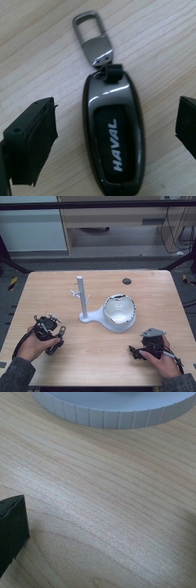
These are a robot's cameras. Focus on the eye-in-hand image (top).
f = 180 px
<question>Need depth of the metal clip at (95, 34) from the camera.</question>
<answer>0.137 m</answer>
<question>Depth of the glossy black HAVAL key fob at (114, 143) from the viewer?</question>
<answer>0.115 m</answer>
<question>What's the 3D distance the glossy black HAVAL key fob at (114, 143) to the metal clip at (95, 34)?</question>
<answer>0.082 m</answer>
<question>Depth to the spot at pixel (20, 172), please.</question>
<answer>0.069 m</answer>
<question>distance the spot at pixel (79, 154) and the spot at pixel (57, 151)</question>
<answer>0.017 m</answer>
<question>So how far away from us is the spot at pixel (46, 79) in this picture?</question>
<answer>0.138 m</answer>
